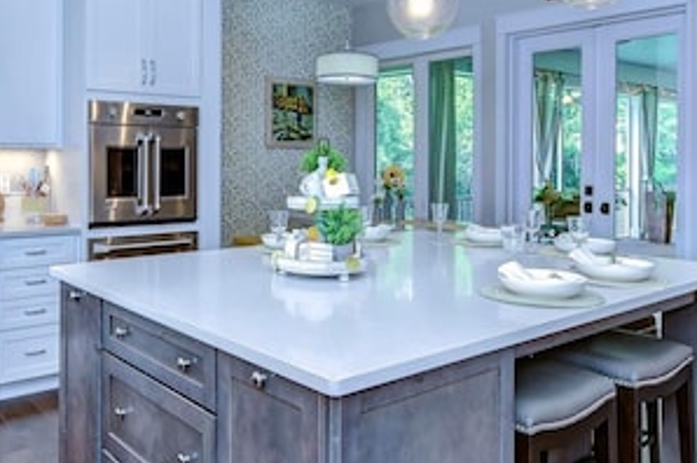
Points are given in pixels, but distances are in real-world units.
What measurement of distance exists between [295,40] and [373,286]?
5.09 metres

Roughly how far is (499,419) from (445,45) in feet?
16.8

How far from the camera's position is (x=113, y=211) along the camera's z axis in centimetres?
380

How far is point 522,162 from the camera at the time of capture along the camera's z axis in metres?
5.88

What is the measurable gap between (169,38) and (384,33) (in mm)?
3485

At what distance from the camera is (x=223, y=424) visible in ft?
5.54

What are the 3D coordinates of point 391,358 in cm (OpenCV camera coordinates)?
(8, 25, 148)

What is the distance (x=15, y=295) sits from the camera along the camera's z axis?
356 centimetres

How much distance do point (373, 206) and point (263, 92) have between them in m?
3.52

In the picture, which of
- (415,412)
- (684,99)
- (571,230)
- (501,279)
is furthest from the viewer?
(684,99)

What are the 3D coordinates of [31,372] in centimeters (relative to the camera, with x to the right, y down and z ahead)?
(-168, 74, 368)

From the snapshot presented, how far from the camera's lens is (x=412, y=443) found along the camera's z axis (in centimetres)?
159

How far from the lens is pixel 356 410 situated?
1449 millimetres

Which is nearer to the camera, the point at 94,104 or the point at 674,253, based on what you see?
the point at 94,104

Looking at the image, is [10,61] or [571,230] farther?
[10,61]

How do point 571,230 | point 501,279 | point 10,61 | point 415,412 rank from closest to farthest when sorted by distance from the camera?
point 415,412, point 501,279, point 571,230, point 10,61

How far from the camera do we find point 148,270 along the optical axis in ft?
7.84

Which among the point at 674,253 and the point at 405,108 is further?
the point at 405,108

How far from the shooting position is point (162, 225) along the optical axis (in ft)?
13.2

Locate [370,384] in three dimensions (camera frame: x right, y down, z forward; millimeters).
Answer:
(34, 282, 1400)

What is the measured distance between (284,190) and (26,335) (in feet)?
11.6

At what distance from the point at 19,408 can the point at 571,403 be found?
276cm

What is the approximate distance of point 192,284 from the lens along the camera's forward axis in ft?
7.15
